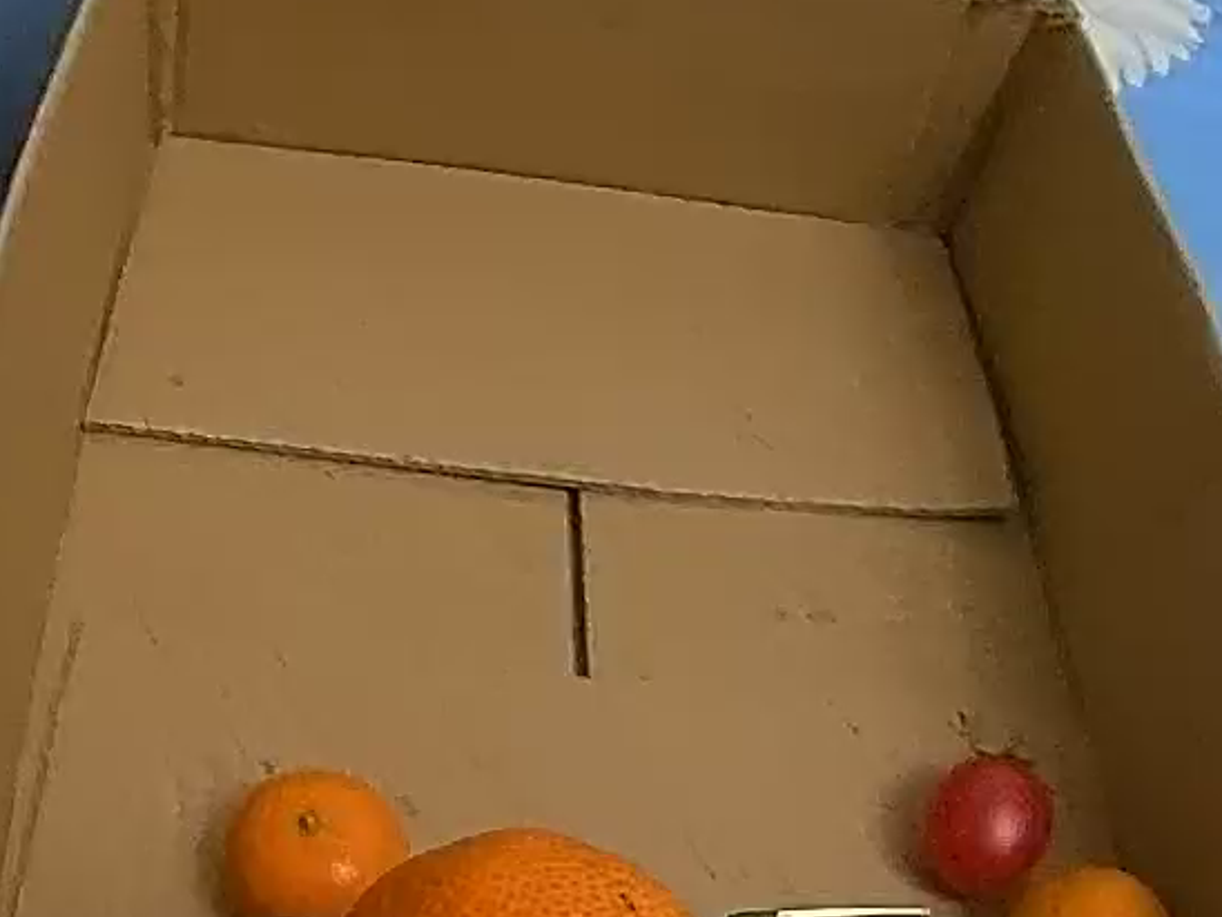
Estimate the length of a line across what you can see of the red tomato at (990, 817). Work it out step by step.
Physical size ≈ 3.7 cm
Endpoints: (957, 902), (1015, 757)
Size in the image = √((1015 − 957)² + (902 − 757)²) = 156 px
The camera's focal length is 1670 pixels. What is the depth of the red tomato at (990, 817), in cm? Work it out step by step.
Depth = focal length × physical size / size in the image = 1670 × 3.7 / 156 = 39.6 cm
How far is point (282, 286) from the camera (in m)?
0.48
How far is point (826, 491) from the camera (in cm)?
46.7
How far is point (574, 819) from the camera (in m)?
0.39
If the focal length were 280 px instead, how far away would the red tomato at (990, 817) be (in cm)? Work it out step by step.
Depth = focal length × physical size / size in the image = 280 × 3.7 / 156 = 6.6 cm
